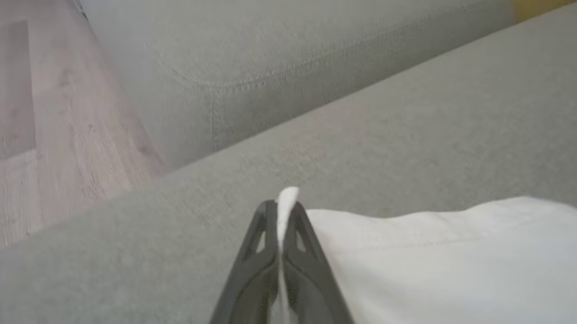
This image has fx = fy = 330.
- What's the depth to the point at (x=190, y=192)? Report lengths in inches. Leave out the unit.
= 6.9
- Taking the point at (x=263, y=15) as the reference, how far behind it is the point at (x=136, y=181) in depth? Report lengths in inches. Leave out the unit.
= 12.5
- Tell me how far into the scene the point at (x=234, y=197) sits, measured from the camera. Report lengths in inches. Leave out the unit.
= 6.6
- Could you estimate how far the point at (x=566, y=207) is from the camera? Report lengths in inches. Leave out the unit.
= 5.5
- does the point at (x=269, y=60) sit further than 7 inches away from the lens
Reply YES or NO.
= YES
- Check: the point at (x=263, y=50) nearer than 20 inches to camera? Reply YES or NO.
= YES
